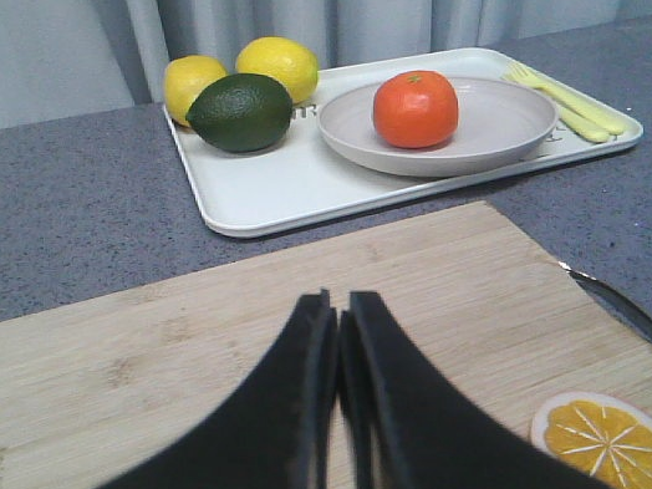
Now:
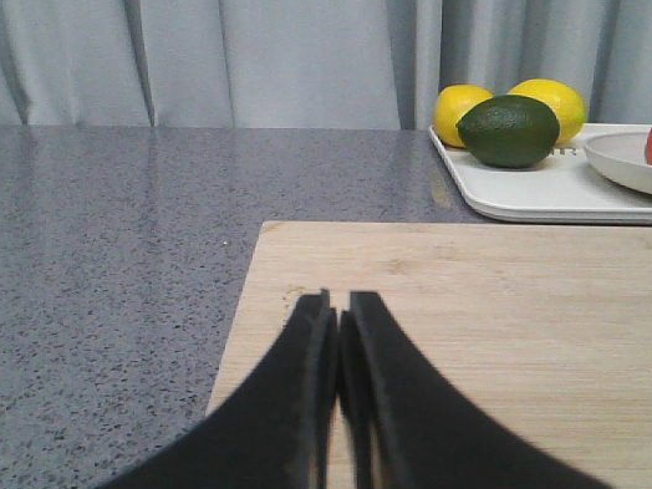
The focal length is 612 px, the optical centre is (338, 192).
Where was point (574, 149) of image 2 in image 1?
[314, 107]
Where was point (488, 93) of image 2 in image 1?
[216, 68]
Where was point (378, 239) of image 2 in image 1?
[100, 327]
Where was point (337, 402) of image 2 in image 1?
on the gripper
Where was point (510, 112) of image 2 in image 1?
[238, 98]
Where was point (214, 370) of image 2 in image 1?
out of view
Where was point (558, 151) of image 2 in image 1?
[299, 112]
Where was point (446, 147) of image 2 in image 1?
[184, 133]
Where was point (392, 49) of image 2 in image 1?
[100, 17]
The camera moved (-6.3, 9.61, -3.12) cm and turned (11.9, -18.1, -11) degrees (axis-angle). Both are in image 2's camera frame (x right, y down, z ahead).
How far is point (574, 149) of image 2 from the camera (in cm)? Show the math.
In image 1: (314, 107)
Lens distortion: small
With the camera's turn undone = (314, 107) rotated by (-11.9, 18.1, 11) degrees = (516, 250)
Parallax in y = 250 - 149 = 101 px
Pixels from centre = 250 - 192 = 58 px
Depth = (focal length * move down - pixels from centre * move ahead) / parallax = (612 * 9.61 - 58 * (-3.12)) / 101 = (5881.32 - (-180.96)) / 101 = 6062.28 / 101 = 60.0 cm
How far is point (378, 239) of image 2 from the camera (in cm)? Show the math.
In image 1: (100, 327)
Lens distortion: small
With the camera's turn undone = (100, 327) rotated by (-11.9, 18.1, 11) degrees = (263, 422)
Parallax in y = 422 - 239 = 183 px
Pixels from centre = 422 - 192 = 230 px
Depth = (focal length * move down - pixels from centre * move ahead) / parallax = (612 * 9.61 - 230 * (-3.12)) / 183 = (5881.32 - (-717.6)) / 183 = 6598.92 / 183 = 36.1 cm
